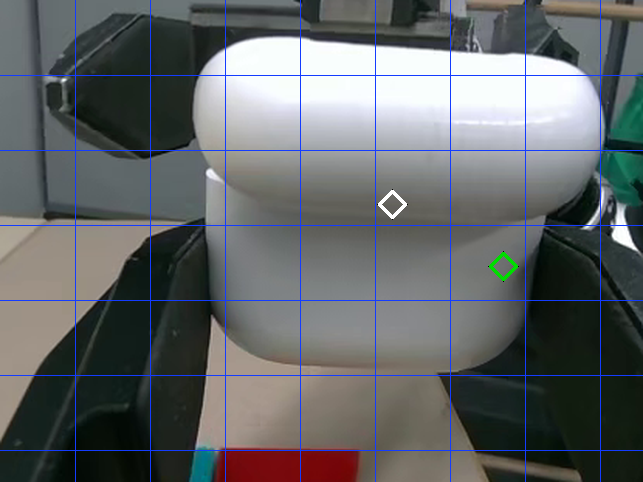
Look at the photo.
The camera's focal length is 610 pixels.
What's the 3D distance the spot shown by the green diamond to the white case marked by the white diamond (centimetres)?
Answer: ~2.1 centimetres.
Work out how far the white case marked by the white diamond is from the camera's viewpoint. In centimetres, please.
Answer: ~7.7 centimetres.
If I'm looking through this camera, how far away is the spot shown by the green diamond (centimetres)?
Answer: ~8.8 centimetres.
